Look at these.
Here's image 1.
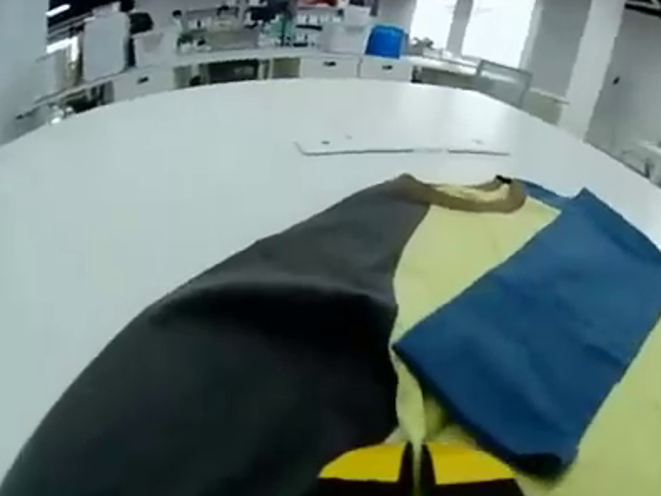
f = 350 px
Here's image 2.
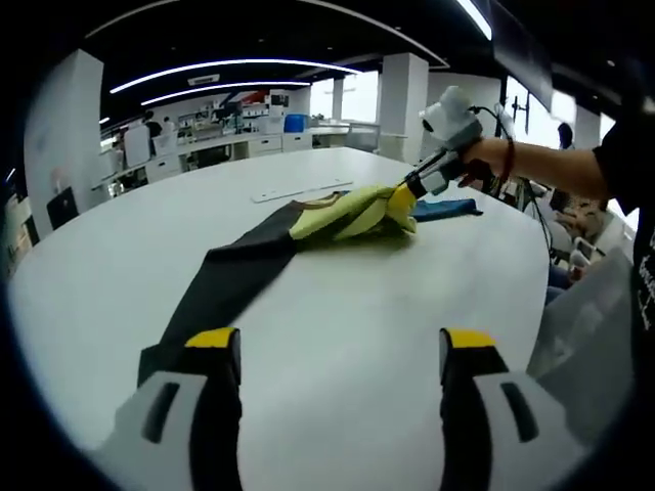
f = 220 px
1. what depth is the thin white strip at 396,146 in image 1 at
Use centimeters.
Around 40.7 cm
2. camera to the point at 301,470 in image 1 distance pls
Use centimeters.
Around 10.8 cm
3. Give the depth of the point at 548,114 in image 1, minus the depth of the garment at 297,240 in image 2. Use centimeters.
293.8 cm
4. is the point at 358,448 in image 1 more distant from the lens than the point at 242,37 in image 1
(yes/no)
No
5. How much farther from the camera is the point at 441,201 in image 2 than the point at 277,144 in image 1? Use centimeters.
16.3 cm
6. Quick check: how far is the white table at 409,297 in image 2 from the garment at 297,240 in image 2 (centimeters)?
Around 19.2 cm
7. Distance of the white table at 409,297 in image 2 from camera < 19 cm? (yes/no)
No
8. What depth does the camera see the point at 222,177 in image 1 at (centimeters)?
Around 31.4 cm
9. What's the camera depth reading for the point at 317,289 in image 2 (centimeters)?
Around 26.3 cm
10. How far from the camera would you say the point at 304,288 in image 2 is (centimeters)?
Around 26.3 cm
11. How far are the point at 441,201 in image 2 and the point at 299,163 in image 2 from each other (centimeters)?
Around 57.2 cm
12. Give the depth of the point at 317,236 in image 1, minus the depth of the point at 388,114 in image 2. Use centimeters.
-383.2 cm
